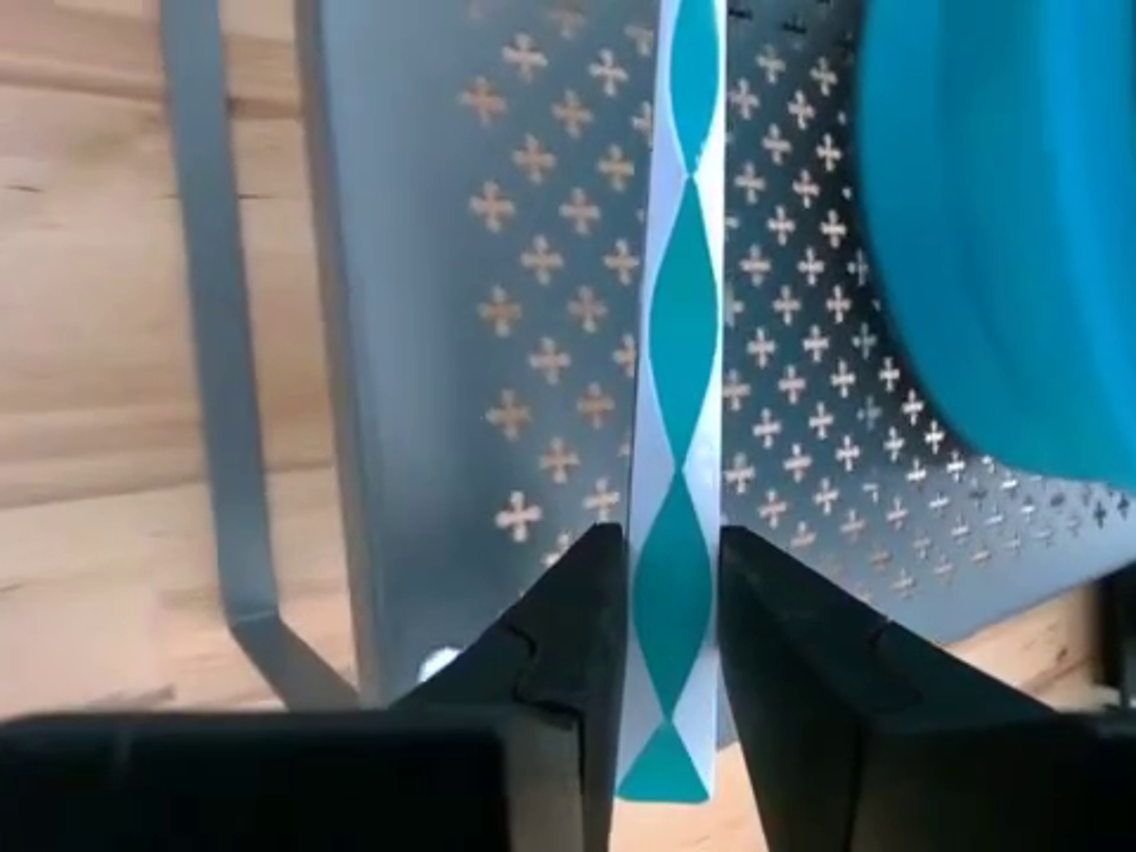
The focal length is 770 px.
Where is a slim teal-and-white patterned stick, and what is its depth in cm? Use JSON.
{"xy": [682, 356], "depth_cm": 10.0}
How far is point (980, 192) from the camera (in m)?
0.124
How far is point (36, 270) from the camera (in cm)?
20.6
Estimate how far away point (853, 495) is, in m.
0.163
